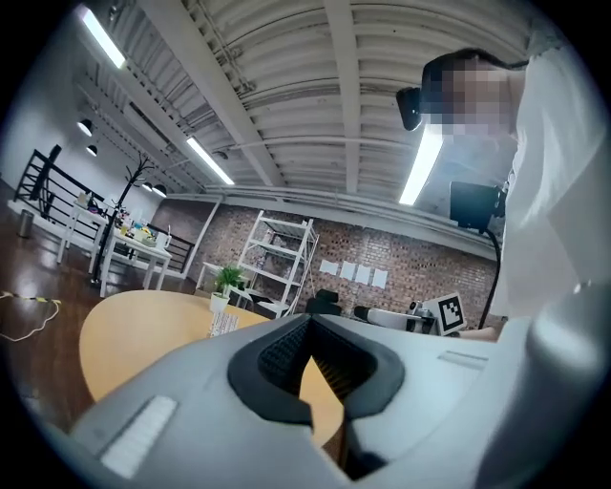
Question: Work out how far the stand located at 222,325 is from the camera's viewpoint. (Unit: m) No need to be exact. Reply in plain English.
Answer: Its depth is about 0.4 m.

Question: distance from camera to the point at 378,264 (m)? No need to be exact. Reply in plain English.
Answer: Depth: 2.4 m.

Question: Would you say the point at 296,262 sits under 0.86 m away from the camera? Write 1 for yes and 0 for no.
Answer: 0

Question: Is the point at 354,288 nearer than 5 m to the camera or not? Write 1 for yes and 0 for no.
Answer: 1

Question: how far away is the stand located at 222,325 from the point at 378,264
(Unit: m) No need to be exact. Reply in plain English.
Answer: 2.5 m

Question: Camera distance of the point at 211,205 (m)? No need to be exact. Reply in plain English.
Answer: Estimated at 4.0 m.

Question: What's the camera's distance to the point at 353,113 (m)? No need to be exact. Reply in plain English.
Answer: Roughly 1.1 m.

